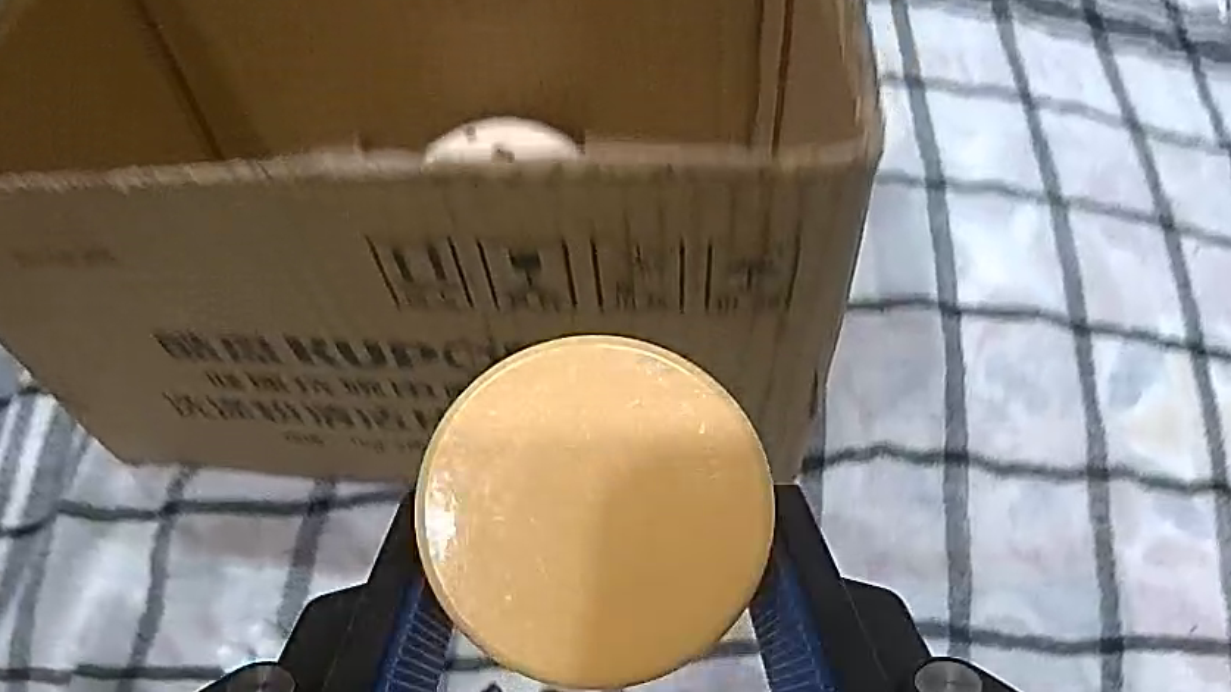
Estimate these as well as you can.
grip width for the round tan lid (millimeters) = 40
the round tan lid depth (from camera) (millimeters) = 100
